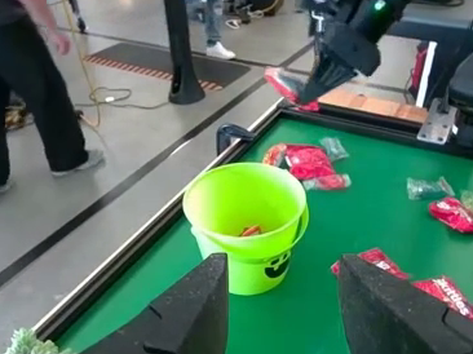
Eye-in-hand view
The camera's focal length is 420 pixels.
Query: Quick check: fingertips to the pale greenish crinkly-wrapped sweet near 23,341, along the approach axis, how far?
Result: 18.0 centimeters.
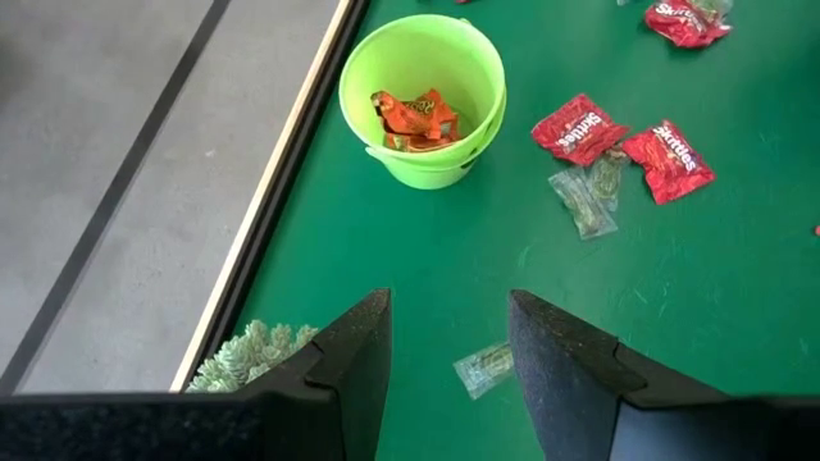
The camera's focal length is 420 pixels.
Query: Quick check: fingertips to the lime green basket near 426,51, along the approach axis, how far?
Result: 35.9 centimeters.
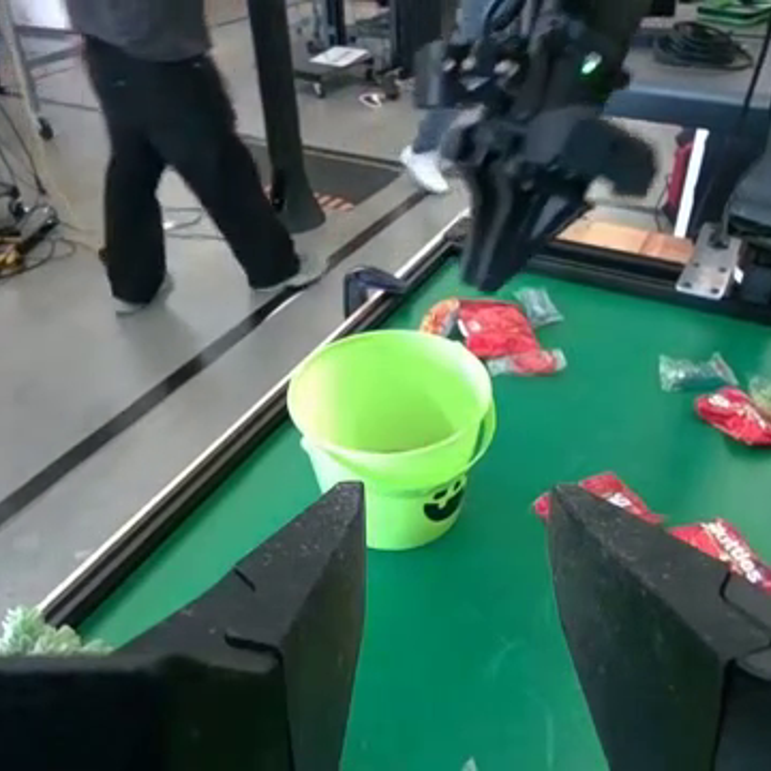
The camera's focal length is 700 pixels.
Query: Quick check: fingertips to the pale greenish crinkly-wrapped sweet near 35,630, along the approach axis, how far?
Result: 17.9 centimeters.
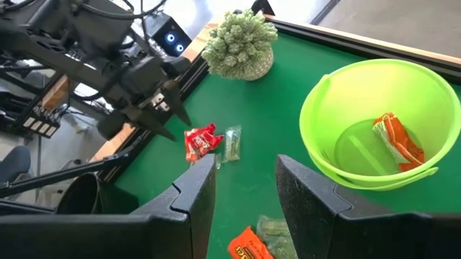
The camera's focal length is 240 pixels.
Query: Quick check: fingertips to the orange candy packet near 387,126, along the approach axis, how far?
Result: 20.2 centimeters.
